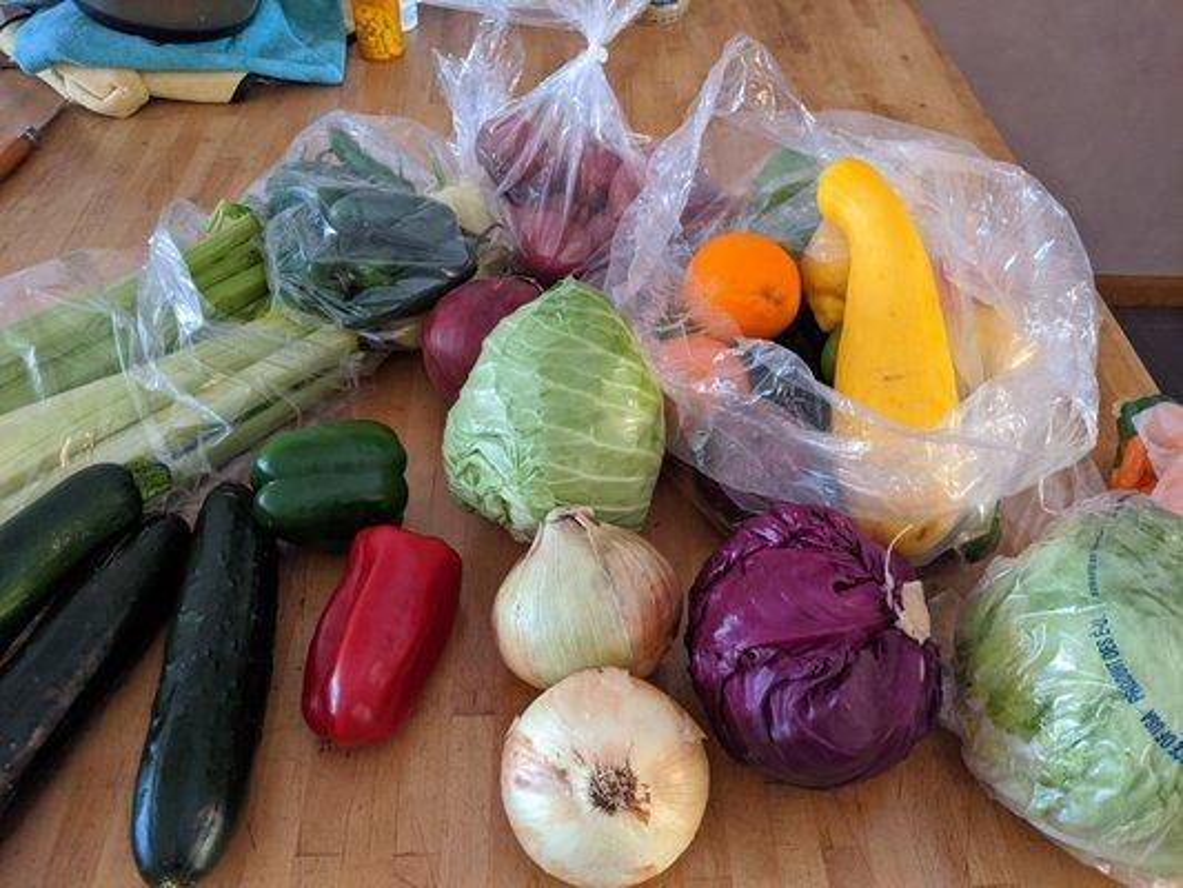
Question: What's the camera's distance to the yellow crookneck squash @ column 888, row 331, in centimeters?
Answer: It's roughly 84.3 cm from the lens.

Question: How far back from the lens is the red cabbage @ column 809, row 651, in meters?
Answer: Roughly 0.729 m from the viewpoint.

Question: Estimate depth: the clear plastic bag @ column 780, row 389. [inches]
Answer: That's 33.2 in.

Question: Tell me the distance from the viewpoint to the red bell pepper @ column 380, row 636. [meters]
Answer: 0.800 m, roughly.

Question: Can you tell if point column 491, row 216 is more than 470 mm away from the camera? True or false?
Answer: True

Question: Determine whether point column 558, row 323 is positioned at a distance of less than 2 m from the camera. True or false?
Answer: True

